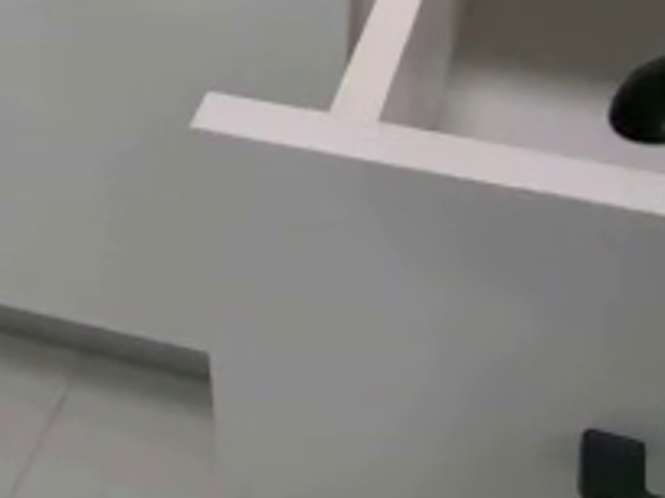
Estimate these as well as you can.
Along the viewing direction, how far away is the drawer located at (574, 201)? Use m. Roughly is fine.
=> Roughly 0.30 m from the viewpoint.
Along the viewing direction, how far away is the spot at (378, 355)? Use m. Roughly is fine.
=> Roughly 0.37 m from the viewpoint.
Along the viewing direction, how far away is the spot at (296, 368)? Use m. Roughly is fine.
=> Roughly 0.39 m from the viewpoint.
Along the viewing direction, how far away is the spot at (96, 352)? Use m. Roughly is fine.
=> Roughly 0.85 m from the viewpoint.
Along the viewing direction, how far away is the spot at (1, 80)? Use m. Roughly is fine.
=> Roughly 0.62 m from the viewpoint.
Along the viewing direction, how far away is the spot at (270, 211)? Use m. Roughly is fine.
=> Roughly 0.33 m from the viewpoint.
